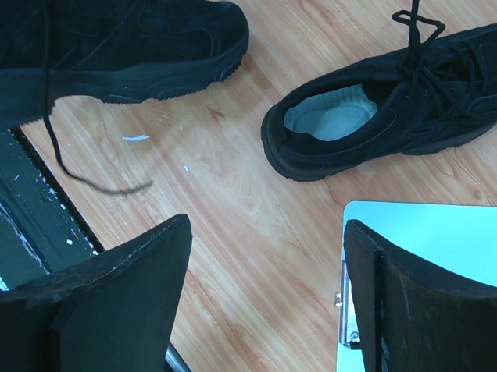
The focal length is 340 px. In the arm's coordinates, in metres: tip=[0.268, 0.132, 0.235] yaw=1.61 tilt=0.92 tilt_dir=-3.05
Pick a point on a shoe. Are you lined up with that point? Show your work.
Shoe: pixel (422, 97)
Where the gripper would land if lowered vertically: (290, 206)
Offset right in the picture: about 0.110 m
Offset up in the picture: about 0.090 m
Picture right, in the arm's axes = (cos(yaw), sin(yaw)) = (cos(1.61), sin(1.61)) = (-0.039, 0.999)
Picture up, in the arm's axes = (-sin(yaw), cos(yaw)) = (-0.999, -0.039)
Move = offset right * picture right + offset up * picture up = 0.110 * (-0.039, 0.999) + 0.090 * (-0.999, -0.039) = (-0.094, 0.106) m
Target = tip + move = (0.268, 0.132) + (-0.094, 0.106) = (0.174, 0.238) m
Distance to move = sqrt((-0.094)^2 + 0.106^2) = 0.142 m
Lined up (within 0.02 m)? 0.142 >= 0.02, so no
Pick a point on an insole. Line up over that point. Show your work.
Insole: pixel (334, 112)
Where the gripper would land if lowered vertically: (290, 206)
Offset right in the picture: about 0.045 m
Offset up in the picture: about 0.091 m
Picture right, in the arm's axes = (cos(yaw), sin(yaw)) = (cos(1.61), sin(1.61)) = (-0.039, 0.999)
Picture up, in the arm's axes = (-sin(yaw), cos(yaw)) = (-0.999, -0.039)
Move = offset right * picture right + offset up * picture up = 0.045 * (-0.039, 0.999) + 0.091 * (-0.999, -0.039) = (-0.093, 0.041) m
Target = tip + move = (0.268, 0.132) + (-0.093, 0.041) = (0.175, 0.173) m
Distance to move = sqrt((-0.093)^2 + 0.041^2) = 0.102 m
Lined up to begin with (within 0.02 m)? 0.102 >= 0.02, so no
